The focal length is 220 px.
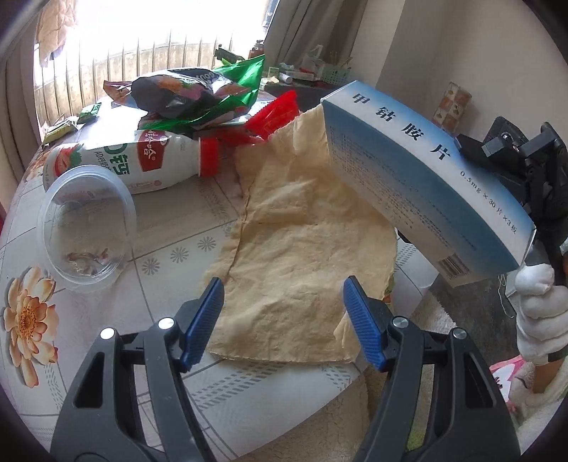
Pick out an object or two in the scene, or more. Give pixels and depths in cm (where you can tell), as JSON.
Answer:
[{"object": "tan paper sheet", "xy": [301, 231], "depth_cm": 17.8}, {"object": "white drink bottle", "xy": [142, 164], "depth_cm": 15.4}, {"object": "clear plastic cup", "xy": [85, 227]}, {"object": "red packet", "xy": [273, 113], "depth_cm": 21.2}, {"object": "round table", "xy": [88, 314]}]

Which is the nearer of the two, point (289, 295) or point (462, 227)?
point (462, 227)

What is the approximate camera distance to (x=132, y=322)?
0.362 ft

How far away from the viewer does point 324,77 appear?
1015 mm

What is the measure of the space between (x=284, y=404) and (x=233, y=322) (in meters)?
0.063

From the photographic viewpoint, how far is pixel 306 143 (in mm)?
182

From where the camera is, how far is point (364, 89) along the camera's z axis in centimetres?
10.2

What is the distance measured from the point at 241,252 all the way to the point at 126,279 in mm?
95

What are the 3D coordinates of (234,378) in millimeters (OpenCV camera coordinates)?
(-31, 91, 106)

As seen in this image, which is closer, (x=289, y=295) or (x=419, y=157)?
(x=419, y=157)

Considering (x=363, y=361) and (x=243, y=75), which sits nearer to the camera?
(x=363, y=361)

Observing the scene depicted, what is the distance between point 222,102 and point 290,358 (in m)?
0.219

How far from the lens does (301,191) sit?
0.185m

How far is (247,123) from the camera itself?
21.4cm

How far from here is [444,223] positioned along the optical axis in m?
0.089

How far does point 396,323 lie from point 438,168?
68 mm

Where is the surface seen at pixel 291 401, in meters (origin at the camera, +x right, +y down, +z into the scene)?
(0.003, 0.106, 0.102)

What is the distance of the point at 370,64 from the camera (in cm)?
97.1
